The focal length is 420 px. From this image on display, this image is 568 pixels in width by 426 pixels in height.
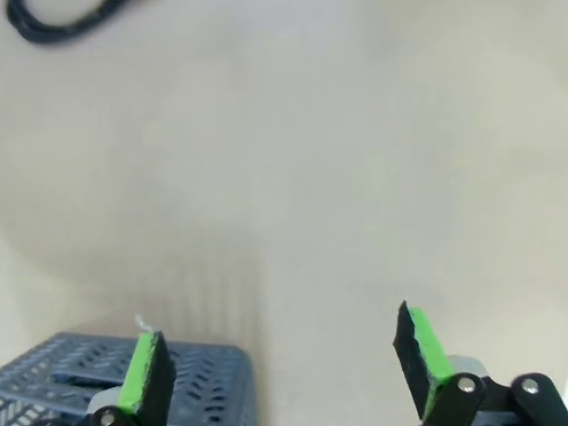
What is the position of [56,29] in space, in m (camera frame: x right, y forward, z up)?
(-0.192, 0.292, 0.157)

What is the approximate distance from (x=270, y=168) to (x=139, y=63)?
0.14 m

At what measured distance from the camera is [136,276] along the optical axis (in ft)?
1.08

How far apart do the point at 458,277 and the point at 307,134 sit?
0.16m

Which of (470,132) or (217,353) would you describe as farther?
(217,353)

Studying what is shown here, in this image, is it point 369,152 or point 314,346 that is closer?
point 369,152

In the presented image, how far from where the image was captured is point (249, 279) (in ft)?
1.05

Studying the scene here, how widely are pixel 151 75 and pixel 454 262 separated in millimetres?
279

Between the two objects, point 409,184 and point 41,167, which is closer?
point 409,184

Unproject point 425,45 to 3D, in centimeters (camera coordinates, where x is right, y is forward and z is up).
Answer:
(10.6, 28.4, 12.7)

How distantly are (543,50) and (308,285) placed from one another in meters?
0.27

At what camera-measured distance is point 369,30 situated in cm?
28.6

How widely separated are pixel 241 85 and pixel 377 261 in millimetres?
168

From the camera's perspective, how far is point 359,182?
303 millimetres

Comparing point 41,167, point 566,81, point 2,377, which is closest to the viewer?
point 2,377

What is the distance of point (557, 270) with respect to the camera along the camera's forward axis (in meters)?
0.30

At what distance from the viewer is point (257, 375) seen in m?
0.33

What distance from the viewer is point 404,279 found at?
31.1cm

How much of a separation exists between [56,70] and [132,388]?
0.31m

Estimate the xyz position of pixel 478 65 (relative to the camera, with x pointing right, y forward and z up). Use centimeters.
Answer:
(14.9, 28.3, 11.4)

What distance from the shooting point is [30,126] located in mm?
317

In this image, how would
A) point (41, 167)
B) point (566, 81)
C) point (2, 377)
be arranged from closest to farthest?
point (2, 377)
point (566, 81)
point (41, 167)

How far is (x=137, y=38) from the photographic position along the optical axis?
299mm
